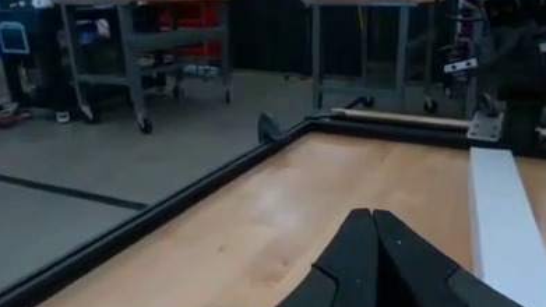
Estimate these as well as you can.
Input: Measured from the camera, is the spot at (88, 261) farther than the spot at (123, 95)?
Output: No
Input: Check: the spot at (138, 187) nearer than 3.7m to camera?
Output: Yes
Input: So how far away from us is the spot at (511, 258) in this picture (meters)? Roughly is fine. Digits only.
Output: 0.3
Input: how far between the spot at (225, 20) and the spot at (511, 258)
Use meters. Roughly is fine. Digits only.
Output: 4.1
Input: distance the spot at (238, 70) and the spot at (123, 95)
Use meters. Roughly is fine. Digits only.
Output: 1.6
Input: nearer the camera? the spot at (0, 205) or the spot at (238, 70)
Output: spot at (0, 205)
